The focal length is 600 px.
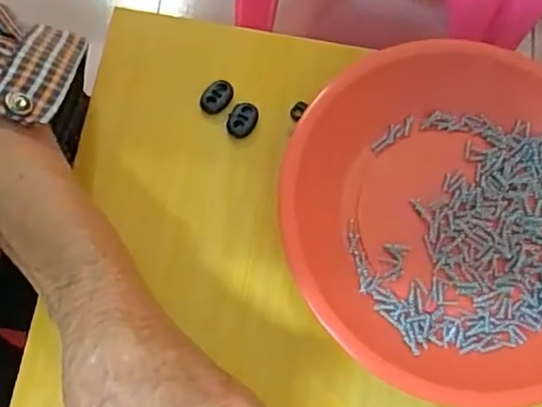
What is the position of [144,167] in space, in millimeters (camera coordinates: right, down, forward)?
(-70, -20, 335)

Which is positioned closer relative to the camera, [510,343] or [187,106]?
[510,343]

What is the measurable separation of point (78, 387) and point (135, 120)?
0.16m

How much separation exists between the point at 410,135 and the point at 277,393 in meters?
0.16

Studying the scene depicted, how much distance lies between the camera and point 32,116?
28.6cm

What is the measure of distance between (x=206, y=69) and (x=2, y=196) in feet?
0.44

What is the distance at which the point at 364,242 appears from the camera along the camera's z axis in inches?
12.95

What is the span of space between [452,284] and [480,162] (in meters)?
0.07

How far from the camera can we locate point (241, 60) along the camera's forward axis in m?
0.35

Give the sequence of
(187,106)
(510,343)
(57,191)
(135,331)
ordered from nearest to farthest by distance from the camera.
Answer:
1. (135,331)
2. (57,191)
3. (510,343)
4. (187,106)

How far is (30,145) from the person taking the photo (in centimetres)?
28.4

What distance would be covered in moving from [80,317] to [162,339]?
3.5cm

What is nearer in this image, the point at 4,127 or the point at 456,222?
the point at 4,127

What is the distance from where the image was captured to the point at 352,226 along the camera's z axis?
0.33 m

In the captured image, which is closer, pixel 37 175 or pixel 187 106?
pixel 37 175

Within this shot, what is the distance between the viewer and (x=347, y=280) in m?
0.32

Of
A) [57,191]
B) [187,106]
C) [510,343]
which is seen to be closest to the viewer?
[57,191]

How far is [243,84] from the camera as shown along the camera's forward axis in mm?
349

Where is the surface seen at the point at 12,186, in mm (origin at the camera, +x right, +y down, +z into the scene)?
(-117, -8, 274)

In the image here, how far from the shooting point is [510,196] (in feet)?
1.11

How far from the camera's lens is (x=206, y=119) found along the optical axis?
0.34 metres

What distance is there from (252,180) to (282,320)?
79mm

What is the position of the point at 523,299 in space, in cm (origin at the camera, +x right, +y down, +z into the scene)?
(13.5, 5.1, 32.2)
